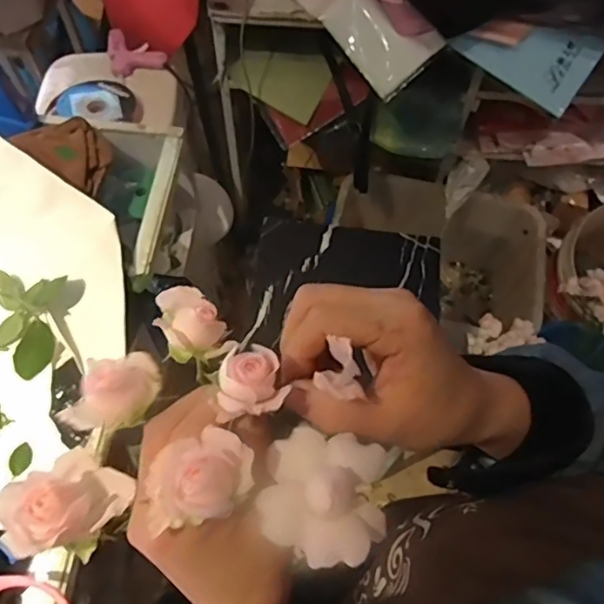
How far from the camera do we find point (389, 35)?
3.278 ft

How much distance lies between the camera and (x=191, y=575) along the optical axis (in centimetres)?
24.9

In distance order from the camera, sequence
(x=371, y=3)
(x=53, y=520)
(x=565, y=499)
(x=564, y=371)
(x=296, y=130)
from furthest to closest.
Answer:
(x=296, y=130) > (x=371, y=3) > (x=564, y=371) > (x=565, y=499) > (x=53, y=520)

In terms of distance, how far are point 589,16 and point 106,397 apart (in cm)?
112.8

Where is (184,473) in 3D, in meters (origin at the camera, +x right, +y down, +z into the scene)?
(-0.045, 0.065, 0.214)

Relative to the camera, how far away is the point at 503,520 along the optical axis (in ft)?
0.955

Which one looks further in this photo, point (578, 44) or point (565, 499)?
point (578, 44)

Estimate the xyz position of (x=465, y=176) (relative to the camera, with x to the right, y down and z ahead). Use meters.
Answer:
(0.384, -0.296, 1.331)

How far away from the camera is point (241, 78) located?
1159mm

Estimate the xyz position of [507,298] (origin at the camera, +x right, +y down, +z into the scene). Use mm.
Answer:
(596, -11, 1635)

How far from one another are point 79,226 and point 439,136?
2.697ft

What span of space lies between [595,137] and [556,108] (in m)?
0.455

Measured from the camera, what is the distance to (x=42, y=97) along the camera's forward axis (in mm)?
1122

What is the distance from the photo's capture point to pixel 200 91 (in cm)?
139.7

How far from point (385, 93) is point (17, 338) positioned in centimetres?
72.8

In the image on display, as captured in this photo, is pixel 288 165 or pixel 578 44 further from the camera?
pixel 288 165

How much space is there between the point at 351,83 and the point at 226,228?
0.414 metres

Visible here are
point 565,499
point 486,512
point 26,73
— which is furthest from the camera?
point 26,73

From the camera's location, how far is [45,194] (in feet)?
2.273

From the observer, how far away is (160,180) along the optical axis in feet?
2.563

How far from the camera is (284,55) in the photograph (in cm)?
116.6

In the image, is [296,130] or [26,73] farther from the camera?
[26,73]

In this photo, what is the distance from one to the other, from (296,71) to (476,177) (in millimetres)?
487
